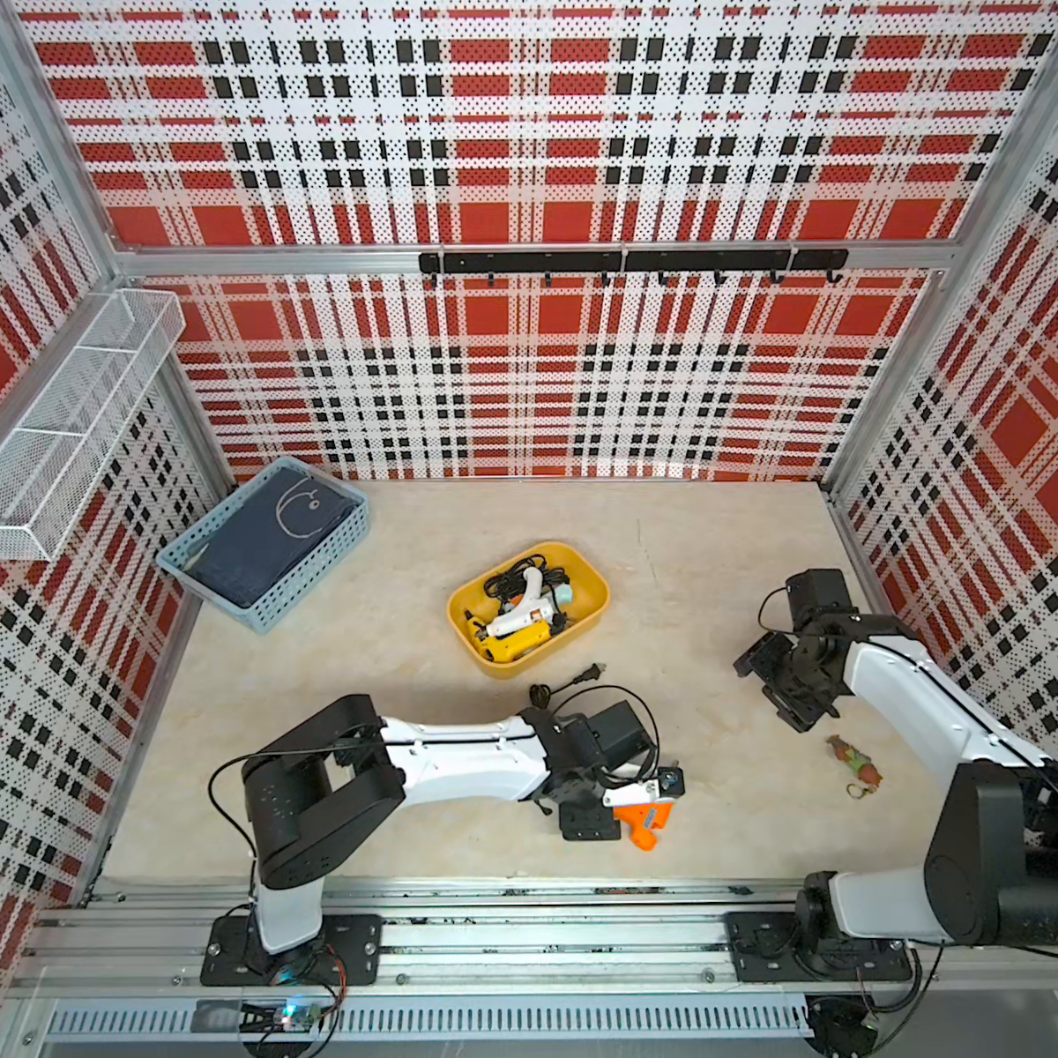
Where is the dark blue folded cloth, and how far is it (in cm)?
(292, 510), 109.3 cm
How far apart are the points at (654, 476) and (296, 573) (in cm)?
70.5
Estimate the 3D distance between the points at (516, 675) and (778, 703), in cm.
36.7
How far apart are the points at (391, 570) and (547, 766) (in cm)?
59.2
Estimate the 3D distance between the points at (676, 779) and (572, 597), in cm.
36.6
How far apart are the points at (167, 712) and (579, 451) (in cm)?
83.4
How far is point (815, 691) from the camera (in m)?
0.74
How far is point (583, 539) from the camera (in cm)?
115.2
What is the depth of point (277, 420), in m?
1.17
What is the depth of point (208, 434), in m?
1.19
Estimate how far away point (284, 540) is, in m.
1.07
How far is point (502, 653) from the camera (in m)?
0.97
